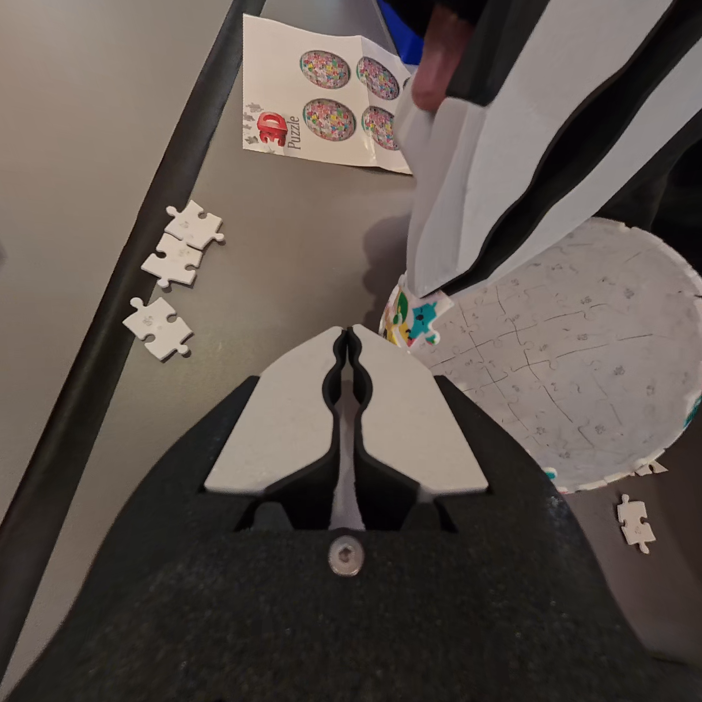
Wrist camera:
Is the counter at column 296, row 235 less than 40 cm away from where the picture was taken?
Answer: yes
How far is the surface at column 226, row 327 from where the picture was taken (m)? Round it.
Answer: roughly 0.18 m
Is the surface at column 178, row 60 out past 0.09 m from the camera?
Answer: yes
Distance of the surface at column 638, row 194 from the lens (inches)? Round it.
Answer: roughly 9 in
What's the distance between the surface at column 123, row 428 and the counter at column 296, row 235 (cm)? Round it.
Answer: roughly 16 cm
